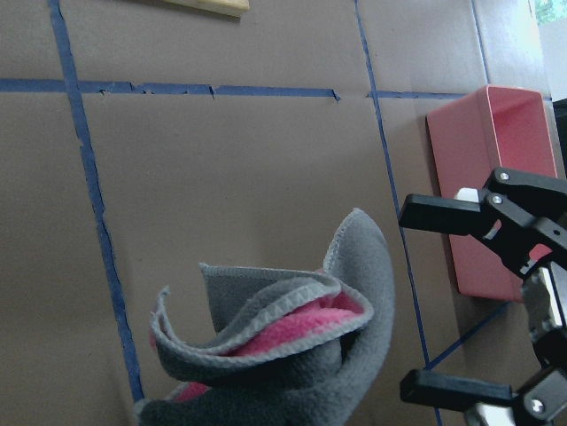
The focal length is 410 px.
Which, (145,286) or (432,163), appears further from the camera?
(432,163)

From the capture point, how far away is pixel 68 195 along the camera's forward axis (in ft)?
1.009

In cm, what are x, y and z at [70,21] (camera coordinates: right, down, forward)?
(-16.7, -15.2, 32.2)

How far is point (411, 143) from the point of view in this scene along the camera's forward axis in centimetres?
62.3

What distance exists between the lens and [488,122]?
582 mm

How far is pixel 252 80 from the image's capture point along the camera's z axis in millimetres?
436

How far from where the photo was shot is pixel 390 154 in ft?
1.915

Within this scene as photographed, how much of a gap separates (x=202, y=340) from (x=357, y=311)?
0.236 metres

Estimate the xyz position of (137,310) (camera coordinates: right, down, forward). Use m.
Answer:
(-0.117, 0.076, 0.331)

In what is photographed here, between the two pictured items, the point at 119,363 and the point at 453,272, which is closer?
the point at 119,363

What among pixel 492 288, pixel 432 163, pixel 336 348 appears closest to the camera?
pixel 336 348

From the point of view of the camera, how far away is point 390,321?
17.7 centimetres

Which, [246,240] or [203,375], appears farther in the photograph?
[246,240]

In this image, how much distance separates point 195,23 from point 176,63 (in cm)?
5.0

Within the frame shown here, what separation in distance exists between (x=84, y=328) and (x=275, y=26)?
0.366m

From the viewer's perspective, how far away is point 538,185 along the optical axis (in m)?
0.206

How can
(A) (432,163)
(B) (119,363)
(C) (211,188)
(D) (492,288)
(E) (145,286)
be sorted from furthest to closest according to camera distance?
(A) (432,163) > (D) (492,288) > (C) (211,188) > (E) (145,286) > (B) (119,363)

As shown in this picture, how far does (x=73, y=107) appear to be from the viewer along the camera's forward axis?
1.037ft

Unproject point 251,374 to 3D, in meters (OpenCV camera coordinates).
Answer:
(-0.011, 0.055, 0.143)

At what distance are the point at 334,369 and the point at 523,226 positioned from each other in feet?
0.382

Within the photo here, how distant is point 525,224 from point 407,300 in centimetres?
39.9

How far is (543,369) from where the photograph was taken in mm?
165

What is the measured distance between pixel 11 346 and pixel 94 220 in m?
0.101
